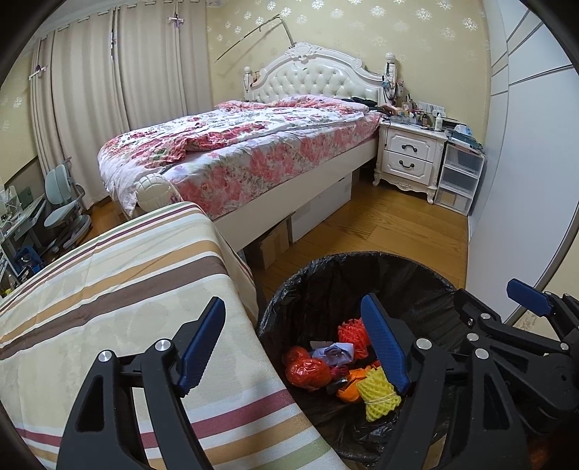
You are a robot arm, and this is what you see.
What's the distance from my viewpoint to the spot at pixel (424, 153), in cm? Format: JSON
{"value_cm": 132.6}
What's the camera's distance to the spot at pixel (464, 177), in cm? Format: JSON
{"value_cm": 124.9}
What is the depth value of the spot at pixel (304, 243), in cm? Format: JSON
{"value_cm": 122.4}
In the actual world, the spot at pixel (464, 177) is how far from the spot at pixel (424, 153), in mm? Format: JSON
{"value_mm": 372}
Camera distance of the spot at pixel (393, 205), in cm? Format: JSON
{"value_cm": 150.3}
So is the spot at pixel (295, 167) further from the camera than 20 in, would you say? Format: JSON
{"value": true}
